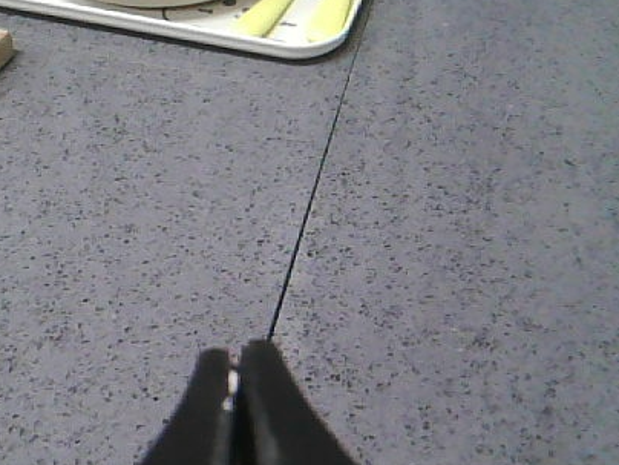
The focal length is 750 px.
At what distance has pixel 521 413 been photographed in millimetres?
300

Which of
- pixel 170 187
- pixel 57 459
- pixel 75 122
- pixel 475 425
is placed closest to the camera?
pixel 57 459

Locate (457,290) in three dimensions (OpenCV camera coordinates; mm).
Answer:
(64, 25, 341)

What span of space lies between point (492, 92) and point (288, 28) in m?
0.134

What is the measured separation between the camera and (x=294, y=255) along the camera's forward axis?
0.351 metres

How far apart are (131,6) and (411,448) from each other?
1.151ft

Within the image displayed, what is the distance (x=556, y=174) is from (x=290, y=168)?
136mm

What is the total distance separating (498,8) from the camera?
20.74 inches

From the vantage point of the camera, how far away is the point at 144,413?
0.286 meters

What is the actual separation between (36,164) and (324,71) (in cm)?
18.2

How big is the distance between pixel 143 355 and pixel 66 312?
42 mm

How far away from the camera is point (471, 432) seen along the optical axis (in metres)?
0.293

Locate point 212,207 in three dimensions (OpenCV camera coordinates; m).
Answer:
(-0.048, -0.012, 0.367)

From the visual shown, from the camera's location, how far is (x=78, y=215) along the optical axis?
0.358 metres

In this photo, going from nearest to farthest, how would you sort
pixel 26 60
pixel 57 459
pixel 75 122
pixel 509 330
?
1. pixel 57 459
2. pixel 509 330
3. pixel 75 122
4. pixel 26 60

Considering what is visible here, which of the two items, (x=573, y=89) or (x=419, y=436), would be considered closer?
(x=419, y=436)

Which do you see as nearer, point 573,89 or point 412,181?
point 412,181

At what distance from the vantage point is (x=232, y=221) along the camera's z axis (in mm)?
361

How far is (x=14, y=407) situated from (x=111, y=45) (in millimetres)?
264

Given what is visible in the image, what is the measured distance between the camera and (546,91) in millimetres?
458

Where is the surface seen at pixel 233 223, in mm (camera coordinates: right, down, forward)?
(-36, -4, 362)

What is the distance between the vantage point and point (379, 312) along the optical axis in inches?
12.97

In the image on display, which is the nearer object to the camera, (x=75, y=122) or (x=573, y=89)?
(x=75, y=122)
